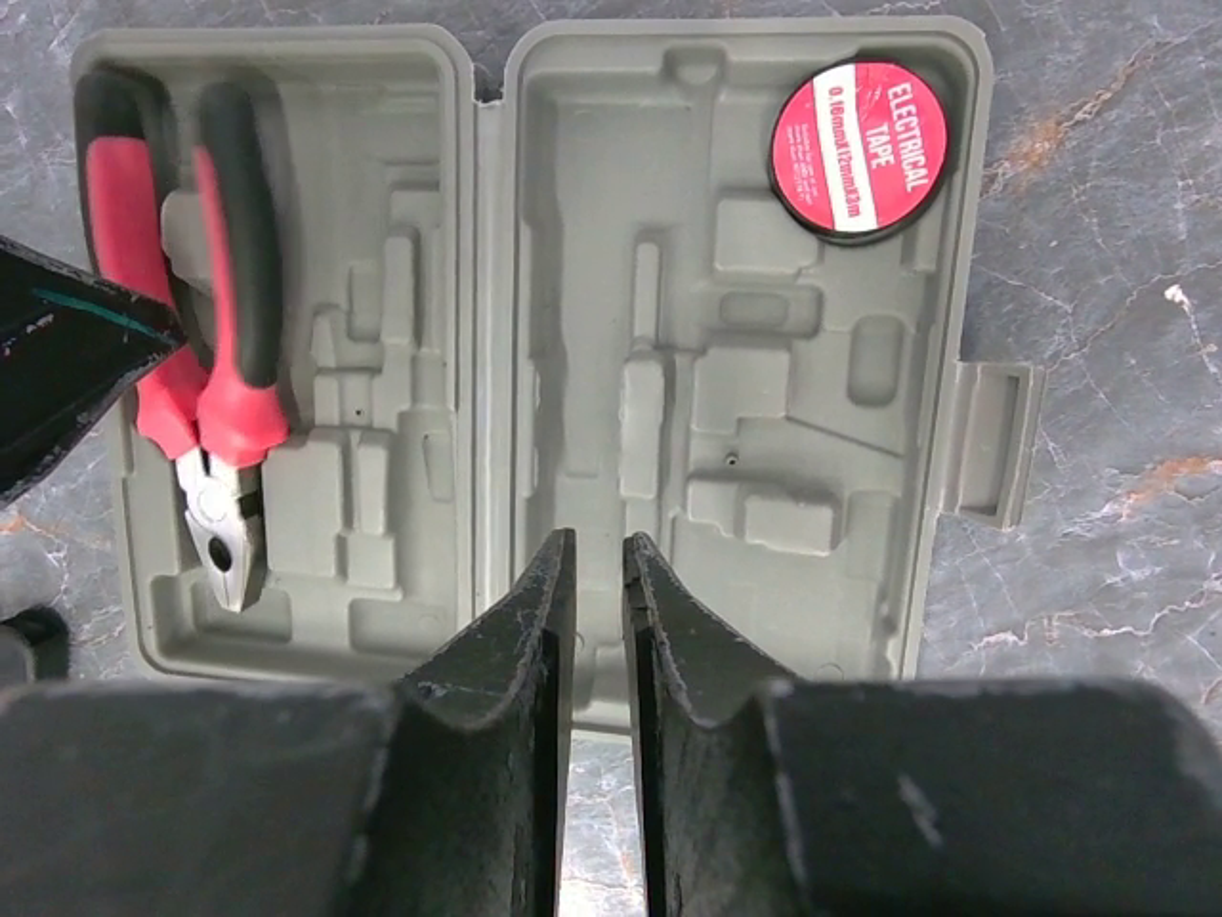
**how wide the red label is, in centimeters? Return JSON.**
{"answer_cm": 4.2}

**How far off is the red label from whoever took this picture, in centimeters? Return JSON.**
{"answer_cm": 18.7}

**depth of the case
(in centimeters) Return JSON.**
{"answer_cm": 23.0}

